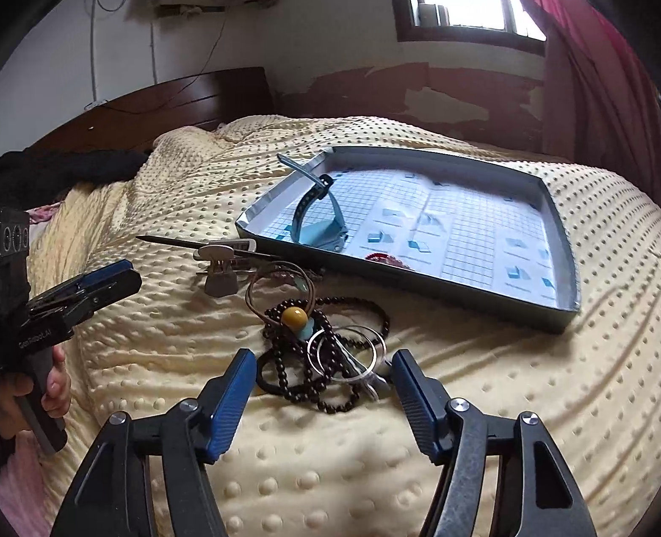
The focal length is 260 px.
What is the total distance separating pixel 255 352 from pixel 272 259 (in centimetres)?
10.3

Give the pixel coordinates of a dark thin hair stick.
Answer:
(180, 243)

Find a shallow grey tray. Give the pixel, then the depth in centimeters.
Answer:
[413, 280], 19.1 centimeters

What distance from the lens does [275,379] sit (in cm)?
16.1

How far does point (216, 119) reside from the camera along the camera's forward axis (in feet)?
3.761

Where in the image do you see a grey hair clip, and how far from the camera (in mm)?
[220, 268], 222 mm

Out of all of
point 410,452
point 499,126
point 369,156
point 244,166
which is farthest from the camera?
point 499,126

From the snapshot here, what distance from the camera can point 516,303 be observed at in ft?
0.496

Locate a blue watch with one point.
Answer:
(319, 221)

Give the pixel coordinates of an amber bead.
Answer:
[296,317]

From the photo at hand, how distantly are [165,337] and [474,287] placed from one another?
0.254 m

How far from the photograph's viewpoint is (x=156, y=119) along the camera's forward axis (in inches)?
35.32

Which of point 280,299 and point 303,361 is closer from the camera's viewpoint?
point 303,361

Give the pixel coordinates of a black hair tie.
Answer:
(277, 384)

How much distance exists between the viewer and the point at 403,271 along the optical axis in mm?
189

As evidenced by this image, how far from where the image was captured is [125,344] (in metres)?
0.189

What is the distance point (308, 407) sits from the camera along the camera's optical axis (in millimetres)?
144

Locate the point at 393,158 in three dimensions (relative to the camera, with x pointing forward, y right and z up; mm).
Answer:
(379, 99, 175)

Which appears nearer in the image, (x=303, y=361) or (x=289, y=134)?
(x=303, y=361)

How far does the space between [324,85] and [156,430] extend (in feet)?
5.022

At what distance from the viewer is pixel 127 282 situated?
14.3cm

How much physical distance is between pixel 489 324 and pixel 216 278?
0.233m

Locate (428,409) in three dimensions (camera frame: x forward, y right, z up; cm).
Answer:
(7.2, 3.3, -4.6)
